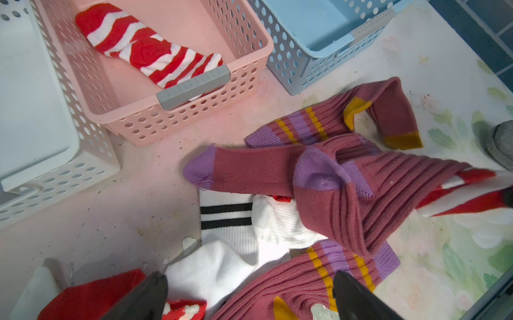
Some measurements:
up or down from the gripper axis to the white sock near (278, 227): Down.
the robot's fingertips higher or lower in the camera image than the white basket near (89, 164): Lower.
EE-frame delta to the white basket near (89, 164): Left: 17.0 centimeters / up: 0.8 centimeters / forward: 11.0 centimeters.
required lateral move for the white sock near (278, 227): Right.
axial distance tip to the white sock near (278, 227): 10.4 centimeters.
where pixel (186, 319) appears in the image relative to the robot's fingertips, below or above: Below.
